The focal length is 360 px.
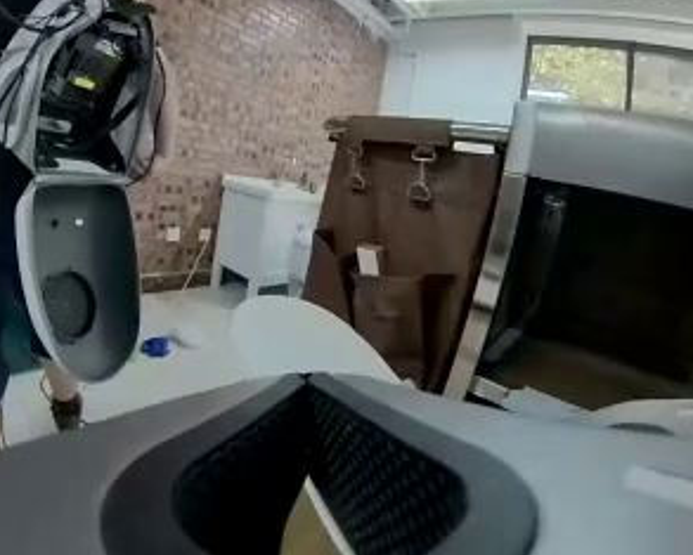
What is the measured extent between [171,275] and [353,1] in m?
2.738

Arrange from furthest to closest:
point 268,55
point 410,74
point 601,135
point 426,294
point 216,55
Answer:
point 410,74
point 268,55
point 216,55
point 426,294
point 601,135

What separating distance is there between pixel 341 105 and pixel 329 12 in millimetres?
838

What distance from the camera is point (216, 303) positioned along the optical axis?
87.54 inches

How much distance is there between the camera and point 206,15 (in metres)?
1.666

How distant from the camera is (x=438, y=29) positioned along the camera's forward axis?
3.050 meters

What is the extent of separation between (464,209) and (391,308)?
0.468ft

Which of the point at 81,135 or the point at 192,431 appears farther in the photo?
the point at 81,135

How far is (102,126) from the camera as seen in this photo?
0.646 meters

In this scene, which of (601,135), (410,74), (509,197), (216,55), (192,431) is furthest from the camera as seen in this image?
(410,74)

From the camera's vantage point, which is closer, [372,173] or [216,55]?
[372,173]

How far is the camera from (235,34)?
1.882 metres

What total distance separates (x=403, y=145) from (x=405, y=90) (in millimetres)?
3464

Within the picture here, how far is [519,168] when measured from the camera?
34.2 cm

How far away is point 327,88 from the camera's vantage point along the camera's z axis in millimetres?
2787

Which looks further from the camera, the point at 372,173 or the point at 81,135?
the point at 81,135

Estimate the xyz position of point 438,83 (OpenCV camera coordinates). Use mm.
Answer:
(972, -1889, 3186)

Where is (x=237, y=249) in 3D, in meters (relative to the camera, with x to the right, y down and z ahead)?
(-0.727, -0.179, 2.309)

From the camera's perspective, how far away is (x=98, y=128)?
0.642 metres

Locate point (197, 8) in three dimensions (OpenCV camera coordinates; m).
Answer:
(-0.862, -1.584, 1.600)

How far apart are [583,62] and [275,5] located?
277.0 cm

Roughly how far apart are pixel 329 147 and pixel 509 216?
9.751 feet

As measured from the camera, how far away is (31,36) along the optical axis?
38.3cm
